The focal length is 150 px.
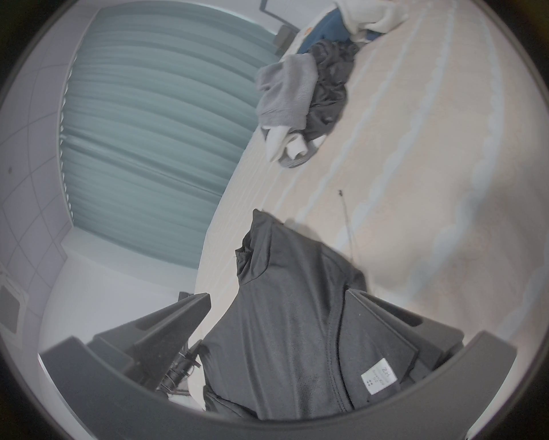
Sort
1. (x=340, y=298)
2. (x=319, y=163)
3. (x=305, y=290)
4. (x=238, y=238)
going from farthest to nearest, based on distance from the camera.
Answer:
(x=238, y=238) > (x=319, y=163) > (x=305, y=290) > (x=340, y=298)

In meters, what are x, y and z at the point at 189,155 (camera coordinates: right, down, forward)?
(-0.870, -0.665, 1.322)

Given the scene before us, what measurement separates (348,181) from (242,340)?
1.036 feet

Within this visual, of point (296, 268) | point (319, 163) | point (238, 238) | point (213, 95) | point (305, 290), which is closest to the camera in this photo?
point (305, 290)

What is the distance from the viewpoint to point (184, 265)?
227.5 cm

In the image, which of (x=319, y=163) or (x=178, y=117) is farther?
(x=178, y=117)

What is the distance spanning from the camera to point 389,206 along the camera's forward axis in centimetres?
11.0

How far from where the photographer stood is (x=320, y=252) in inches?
6.15

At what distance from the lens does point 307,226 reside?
0.20 meters

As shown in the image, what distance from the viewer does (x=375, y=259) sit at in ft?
0.36

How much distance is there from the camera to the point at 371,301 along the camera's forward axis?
0.07 meters

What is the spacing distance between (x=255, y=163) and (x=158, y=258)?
2486mm

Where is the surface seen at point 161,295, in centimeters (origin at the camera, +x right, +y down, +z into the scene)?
(-179.0, 119.0, 185.5)

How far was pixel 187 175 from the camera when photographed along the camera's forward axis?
56.89 inches

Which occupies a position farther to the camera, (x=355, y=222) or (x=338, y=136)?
(x=338, y=136)

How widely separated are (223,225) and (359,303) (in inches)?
29.40

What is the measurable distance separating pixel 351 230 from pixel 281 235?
10.1cm

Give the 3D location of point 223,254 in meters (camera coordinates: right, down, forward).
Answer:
(-0.196, 0.132, 0.553)

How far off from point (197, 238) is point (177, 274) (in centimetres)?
83.3

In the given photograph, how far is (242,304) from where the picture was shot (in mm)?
278

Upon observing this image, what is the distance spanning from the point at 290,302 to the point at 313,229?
0.312 ft

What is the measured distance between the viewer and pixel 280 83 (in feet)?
0.60

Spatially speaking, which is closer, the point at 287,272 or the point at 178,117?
the point at 287,272
